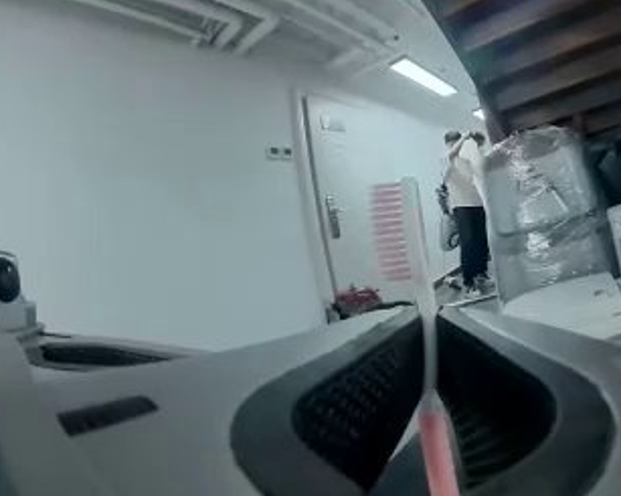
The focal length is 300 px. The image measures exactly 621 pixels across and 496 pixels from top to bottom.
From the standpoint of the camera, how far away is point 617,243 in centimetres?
73.3

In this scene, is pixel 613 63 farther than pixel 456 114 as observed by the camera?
No

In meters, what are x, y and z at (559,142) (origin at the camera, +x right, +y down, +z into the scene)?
(1.031, -0.412, 0.943)

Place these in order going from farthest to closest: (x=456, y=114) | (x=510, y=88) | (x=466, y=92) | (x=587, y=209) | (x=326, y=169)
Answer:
1. (x=456, y=114)
2. (x=466, y=92)
3. (x=326, y=169)
4. (x=510, y=88)
5. (x=587, y=209)

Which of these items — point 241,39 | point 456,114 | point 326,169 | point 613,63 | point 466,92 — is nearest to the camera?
point 613,63

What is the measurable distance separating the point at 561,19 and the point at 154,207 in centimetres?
265.4

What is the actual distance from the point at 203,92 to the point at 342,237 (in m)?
1.535

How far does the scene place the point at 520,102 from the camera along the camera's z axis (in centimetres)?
160.4

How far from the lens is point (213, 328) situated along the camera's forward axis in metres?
1.998

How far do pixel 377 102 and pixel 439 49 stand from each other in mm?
932

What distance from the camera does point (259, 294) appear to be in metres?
2.187

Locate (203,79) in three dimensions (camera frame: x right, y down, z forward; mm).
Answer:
(-812, -1090, 2005)

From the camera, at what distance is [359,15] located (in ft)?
5.971

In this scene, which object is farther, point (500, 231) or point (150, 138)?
point (150, 138)

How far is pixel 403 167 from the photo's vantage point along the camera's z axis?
3.229 metres

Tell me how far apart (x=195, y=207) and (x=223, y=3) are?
1.265 metres

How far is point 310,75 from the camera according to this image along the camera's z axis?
2548 millimetres

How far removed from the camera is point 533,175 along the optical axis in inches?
40.92

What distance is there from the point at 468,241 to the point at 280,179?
190.6cm

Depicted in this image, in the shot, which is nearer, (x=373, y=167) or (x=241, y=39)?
(x=241, y=39)

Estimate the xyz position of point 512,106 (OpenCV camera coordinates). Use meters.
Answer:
(1.387, -0.978, 1.663)

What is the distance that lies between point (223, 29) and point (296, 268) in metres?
1.752

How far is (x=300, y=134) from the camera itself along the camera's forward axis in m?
2.464
